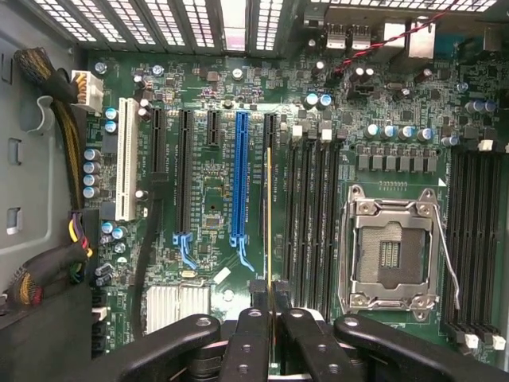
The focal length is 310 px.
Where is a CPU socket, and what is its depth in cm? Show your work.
Position in the image: (390, 235)
Opposite edges: (387, 309), (392, 199)
Size in pixels = sqrt((392 - 387)^2 + (309 - 199)^2) = 110 px
True size ≈ 8.3 cm
Depth = focal length * true size / size in pixels = 310 * 8.3 / 110 = 23.4 cm
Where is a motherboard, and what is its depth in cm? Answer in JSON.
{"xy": [289, 175], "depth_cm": 23.3}
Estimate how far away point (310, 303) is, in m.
0.234
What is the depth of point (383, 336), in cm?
9.4
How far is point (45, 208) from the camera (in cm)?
20.0
